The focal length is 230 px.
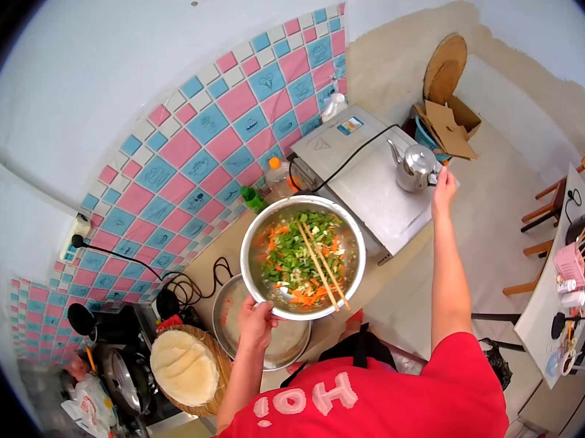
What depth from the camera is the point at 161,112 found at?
406 millimetres

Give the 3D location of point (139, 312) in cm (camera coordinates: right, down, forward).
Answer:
(-70.7, 41.8, 78.3)

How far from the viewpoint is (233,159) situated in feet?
2.268

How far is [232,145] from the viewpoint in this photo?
0.641 metres

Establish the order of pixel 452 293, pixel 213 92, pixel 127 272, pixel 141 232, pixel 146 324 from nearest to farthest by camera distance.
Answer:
pixel 452 293
pixel 213 92
pixel 141 232
pixel 127 272
pixel 146 324

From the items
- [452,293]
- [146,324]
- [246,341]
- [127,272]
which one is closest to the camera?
[452,293]

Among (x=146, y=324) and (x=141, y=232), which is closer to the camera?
(x=141, y=232)

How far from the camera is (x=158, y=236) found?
27.11 inches

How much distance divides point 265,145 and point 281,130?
7.9 centimetres

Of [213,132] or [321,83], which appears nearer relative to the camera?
[213,132]

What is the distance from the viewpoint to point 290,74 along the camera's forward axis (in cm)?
55.2

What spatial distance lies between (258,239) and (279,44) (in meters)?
0.505

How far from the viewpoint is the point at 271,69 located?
505 millimetres

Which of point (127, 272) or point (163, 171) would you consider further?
point (127, 272)

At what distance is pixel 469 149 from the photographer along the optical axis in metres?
1.053

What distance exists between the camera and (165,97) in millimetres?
385

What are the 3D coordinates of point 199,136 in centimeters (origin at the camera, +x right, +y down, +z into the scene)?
(-25.2, -21.9, 53.4)

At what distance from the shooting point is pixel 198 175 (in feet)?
2.089

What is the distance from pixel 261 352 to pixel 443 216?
18.38 inches

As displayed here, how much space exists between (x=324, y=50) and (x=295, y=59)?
0.123 metres

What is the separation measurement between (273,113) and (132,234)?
0.588 metres

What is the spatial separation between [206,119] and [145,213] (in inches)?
13.33

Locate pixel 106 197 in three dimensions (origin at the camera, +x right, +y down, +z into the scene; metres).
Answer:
(-0.493, -0.056, 0.438)
